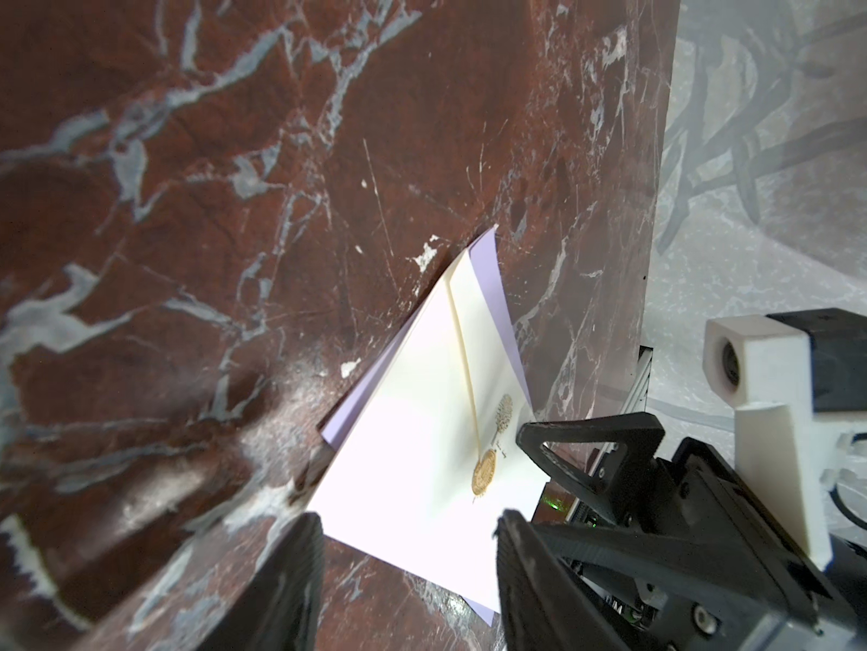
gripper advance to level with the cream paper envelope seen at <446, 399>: 72 millimetres
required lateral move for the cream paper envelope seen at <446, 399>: right
